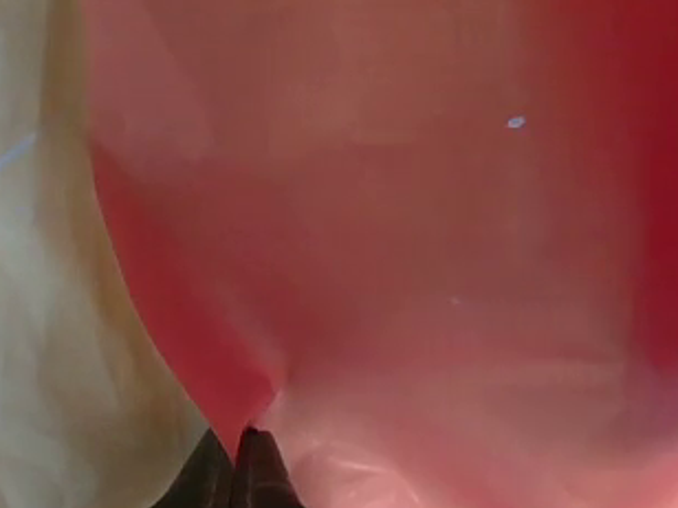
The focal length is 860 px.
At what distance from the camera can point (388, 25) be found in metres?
0.133

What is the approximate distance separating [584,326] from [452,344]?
0.092 ft

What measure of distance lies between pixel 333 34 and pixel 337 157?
0.061ft

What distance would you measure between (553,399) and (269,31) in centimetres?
9.6

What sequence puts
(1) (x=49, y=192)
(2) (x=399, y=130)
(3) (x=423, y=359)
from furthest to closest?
(3) (x=423, y=359), (2) (x=399, y=130), (1) (x=49, y=192)

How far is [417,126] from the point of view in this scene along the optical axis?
0.464ft

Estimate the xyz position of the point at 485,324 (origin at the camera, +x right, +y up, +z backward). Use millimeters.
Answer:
(27, -13, -163)

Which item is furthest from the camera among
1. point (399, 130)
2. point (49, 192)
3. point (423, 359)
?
point (423, 359)

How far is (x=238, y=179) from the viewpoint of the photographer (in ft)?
0.436

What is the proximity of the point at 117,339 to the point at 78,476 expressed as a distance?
2.6 centimetres

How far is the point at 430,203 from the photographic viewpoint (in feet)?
0.486

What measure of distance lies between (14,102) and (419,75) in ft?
0.200

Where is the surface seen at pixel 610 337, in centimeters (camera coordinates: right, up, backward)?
(5.4, -1.7, -17.4)

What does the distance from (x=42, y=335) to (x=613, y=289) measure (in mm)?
106

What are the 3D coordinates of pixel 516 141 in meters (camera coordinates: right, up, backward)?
(0.029, 0.018, -0.149)

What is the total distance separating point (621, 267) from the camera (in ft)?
0.553

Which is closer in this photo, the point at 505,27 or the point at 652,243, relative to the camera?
the point at 505,27

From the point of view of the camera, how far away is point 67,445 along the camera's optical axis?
5.38 inches

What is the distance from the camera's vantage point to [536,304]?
0.165m

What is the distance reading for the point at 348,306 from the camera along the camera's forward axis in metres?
0.151

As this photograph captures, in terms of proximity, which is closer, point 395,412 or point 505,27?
point 505,27

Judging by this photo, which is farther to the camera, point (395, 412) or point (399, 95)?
point (395, 412)

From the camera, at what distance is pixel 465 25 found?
138 millimetres
